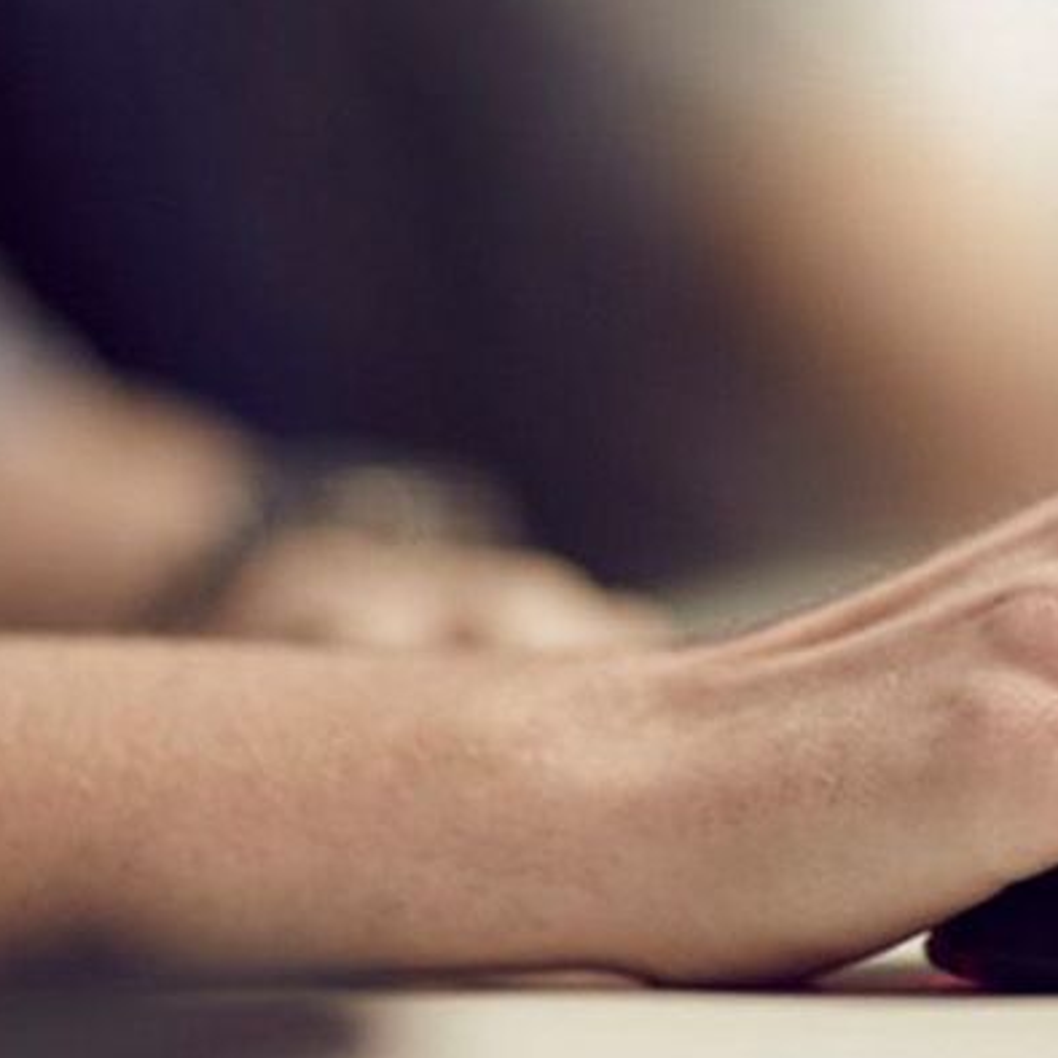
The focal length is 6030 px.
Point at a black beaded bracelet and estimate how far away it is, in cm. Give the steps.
Position in the image: (334, 511)
Endpoints: (140, 616), (490, 482)
Size in the image = sqrt((490 - 140)**2 + (616 - 482)**2) = 375 px
True size ~ 6.5 cm
Distance = focal length * true size / size in the image = 6030 * 6.5 / 375 = 104.5 cm
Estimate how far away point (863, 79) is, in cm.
151.7
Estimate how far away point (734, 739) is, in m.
0.734
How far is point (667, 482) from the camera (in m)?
1.532
